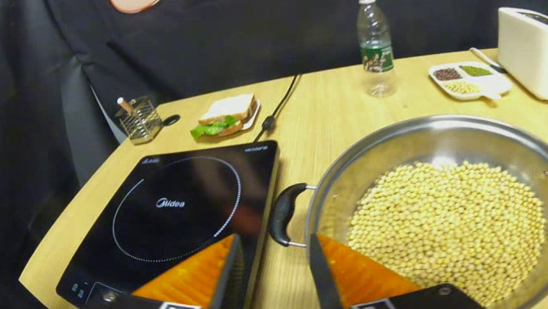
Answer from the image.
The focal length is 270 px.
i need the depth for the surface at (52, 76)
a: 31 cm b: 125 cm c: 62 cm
c: 62 cm

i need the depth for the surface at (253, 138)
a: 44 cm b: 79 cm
a: 44 cm

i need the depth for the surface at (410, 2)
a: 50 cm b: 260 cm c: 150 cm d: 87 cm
a: 50 cm

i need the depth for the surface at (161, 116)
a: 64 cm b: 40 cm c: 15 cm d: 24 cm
a: 64 cm

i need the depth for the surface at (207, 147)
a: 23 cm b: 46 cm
b: 46 cm

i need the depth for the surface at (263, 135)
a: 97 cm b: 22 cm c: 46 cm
c: 46 cm

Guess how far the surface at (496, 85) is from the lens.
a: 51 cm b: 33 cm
b: 33 cm

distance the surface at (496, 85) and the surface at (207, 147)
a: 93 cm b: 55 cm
b: 55 cm

